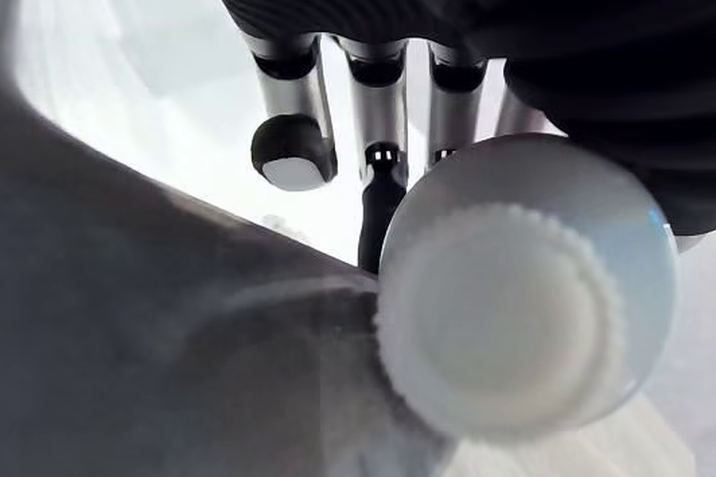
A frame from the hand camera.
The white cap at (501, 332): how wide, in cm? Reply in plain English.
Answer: About 4.3 centimeters.
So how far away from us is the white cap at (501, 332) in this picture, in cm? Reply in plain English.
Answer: The camera is 7.1 centimeters from the white cap at (501, 332).
